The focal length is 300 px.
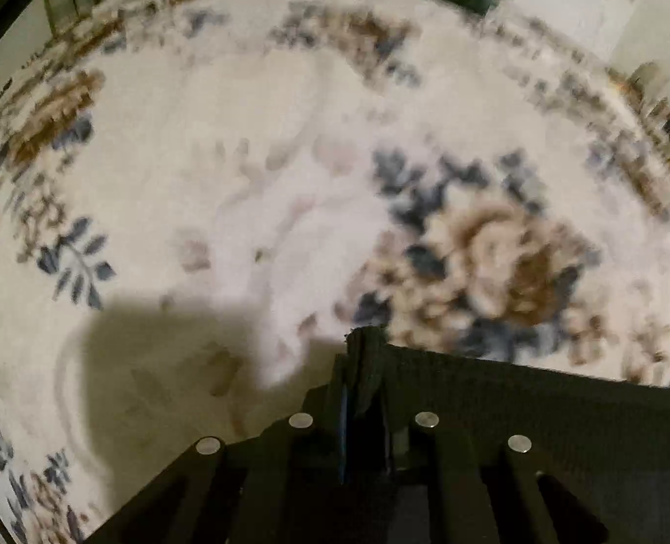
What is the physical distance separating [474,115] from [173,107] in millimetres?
247

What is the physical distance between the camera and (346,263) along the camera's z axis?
0.15m

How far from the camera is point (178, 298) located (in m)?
0.13

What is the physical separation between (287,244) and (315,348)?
53 mm

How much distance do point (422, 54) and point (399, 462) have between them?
1.142 feet

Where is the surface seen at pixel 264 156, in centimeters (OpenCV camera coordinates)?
(-4.3, -6.9, 17.0)

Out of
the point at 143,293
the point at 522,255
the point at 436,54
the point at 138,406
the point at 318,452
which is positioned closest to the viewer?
the point at 318,452

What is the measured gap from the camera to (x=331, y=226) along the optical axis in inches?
6.14

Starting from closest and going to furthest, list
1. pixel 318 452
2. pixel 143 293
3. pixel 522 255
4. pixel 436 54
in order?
1. pixel 318 452
2. pixel 143 293
3. pixel 522 255
4. pixel 436 54

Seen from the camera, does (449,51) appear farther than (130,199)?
Yes

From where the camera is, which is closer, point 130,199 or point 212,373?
point 212,373

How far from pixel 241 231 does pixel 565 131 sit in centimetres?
35.5

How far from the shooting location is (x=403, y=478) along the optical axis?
6.0cm

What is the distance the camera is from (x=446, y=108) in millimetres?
214

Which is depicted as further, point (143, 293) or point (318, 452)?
point (143, 293)

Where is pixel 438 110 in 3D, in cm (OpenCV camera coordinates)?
(8.0, -13.2, 21.0)

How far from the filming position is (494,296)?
0.15 metres

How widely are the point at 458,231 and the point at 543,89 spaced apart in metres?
0.34

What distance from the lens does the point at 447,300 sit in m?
0.15

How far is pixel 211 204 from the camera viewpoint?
0.507ft

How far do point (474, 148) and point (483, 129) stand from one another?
3.4cm

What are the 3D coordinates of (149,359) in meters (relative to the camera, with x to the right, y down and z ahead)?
(-0.090, 0.041, 0.122)

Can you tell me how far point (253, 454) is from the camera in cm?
6.5
